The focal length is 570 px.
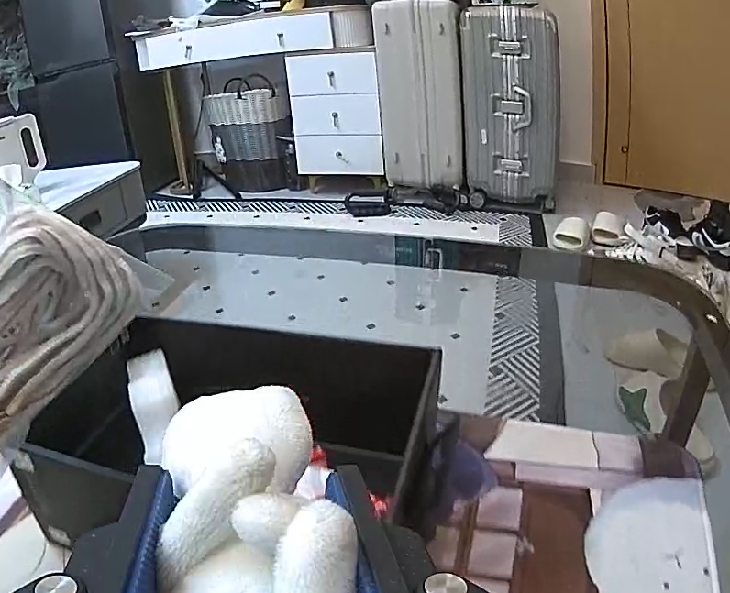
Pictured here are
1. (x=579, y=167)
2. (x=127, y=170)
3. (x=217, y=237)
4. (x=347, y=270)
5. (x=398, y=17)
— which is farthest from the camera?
(x=579, y=167)

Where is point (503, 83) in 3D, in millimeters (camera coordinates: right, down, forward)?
(497, -726, 1808)

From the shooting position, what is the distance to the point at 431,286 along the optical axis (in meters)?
0.51

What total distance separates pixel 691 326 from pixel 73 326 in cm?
47.6

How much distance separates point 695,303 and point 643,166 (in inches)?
82.79

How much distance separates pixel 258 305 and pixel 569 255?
33.3 cm

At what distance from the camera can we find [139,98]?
2.21 m

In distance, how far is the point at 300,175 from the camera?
7.332ft

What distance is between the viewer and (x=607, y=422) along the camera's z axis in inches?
13.00

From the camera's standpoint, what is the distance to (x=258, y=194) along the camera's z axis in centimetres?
227.3

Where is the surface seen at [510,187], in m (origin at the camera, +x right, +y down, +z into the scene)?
(0.533, -0.393, 1.969)

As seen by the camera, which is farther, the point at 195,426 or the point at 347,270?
the point at 347,270

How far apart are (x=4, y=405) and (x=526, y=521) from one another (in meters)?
0.24

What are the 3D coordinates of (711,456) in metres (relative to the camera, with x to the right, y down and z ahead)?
(0.221, 0.090, 0.292)

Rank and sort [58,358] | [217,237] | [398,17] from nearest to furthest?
[58,358] → [217,237] → [398,17]

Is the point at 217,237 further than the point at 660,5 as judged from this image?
No

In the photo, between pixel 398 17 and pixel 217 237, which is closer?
pixel 217 237

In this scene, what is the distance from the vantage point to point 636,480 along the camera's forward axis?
11.00 inches

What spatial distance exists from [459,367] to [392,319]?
8.3 cm

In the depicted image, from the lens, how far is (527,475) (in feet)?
0.94

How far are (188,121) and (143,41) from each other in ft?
1.49

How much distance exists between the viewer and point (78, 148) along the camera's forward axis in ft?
7.46

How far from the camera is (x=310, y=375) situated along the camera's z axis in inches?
10.77
